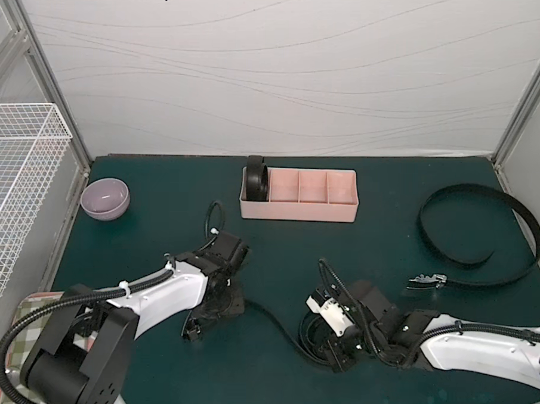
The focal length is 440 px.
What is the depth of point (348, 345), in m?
0.757
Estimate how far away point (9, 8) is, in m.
0.893
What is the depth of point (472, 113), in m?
1.178
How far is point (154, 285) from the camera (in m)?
0.573
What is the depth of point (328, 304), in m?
0.793
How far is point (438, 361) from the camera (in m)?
0.608
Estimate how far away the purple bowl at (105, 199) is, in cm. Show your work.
Endpoints: (81, 199), (129, 199)
True size ~ 12.3 cm
Size in the image = 129 - 81 = 48 px
Depth = focal length * true size / size in the image = 440 * 12.3 / 48 = 112.8 cm
